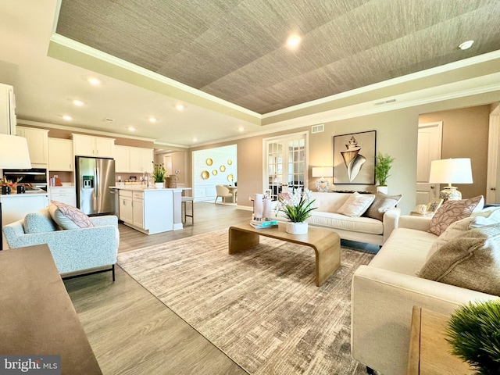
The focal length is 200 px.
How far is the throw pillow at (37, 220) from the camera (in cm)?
184.5
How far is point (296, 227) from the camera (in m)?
2.367
